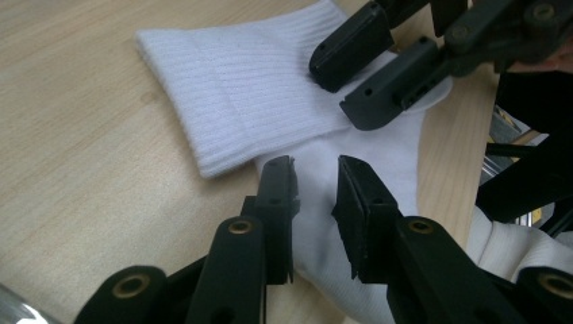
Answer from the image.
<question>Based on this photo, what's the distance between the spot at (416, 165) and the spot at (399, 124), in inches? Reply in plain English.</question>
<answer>Estimated: 0.9 inches.</answer>
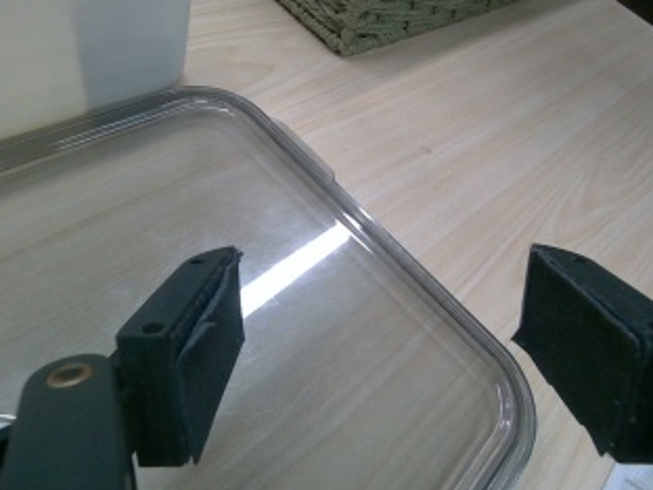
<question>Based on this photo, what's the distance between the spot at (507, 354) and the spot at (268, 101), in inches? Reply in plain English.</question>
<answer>Estimated: 6.3 inches.</answer>
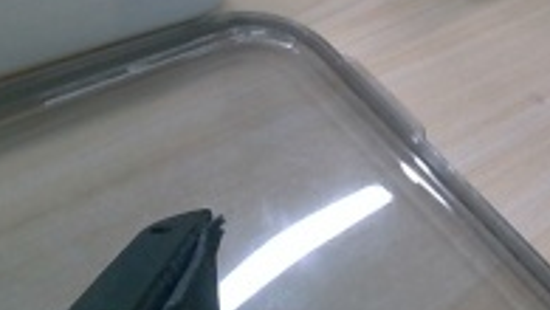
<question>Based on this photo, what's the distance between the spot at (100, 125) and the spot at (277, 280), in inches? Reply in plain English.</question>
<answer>Estimated: 2.8 inches.</answer>
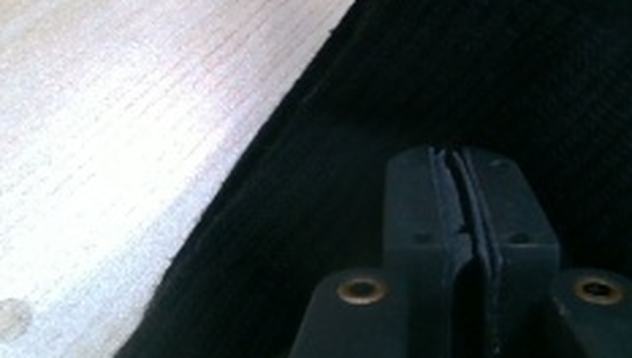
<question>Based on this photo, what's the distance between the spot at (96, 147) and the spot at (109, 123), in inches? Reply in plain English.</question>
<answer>Estimated: 0.2 inches.</answer>
